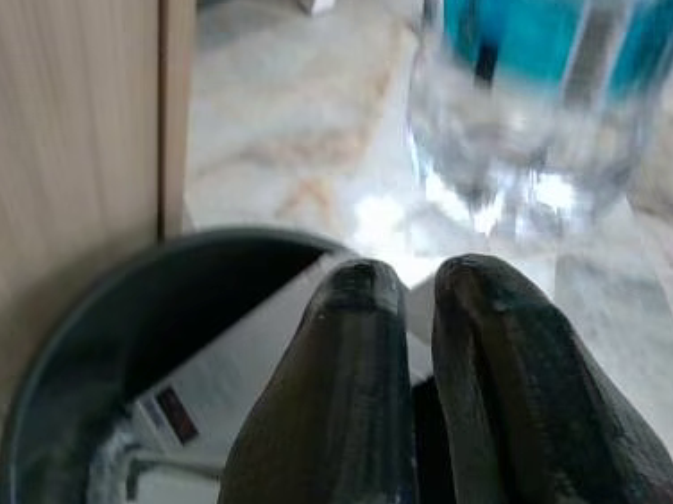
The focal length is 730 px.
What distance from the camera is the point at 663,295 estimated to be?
905 mm

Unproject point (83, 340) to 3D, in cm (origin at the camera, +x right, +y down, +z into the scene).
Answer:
(-16.0, 5.6, 46.4)

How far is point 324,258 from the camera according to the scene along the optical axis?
0.507m

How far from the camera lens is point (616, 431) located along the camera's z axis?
0.205 feet

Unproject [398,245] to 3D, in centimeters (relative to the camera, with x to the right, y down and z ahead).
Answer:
(7.3, -0.7, 85.5)

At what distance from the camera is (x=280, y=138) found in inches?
34.47

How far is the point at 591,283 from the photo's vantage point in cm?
88.7

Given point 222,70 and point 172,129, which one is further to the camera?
point 222,70

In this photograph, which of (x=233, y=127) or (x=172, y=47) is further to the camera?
(x=233, y=127)

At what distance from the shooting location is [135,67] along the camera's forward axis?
1.111 feet

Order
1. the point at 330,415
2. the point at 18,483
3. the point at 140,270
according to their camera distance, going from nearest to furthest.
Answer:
the point at 330,415 → the point at 18,483 → the point at 140,270

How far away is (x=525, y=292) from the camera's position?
8.1 centimetres

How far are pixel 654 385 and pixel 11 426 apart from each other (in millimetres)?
709

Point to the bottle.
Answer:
(570, 2)

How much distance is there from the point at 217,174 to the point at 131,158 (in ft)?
1.442

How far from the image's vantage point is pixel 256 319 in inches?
20.71

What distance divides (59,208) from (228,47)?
0.563 metres

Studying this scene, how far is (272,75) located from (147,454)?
1.634 feet
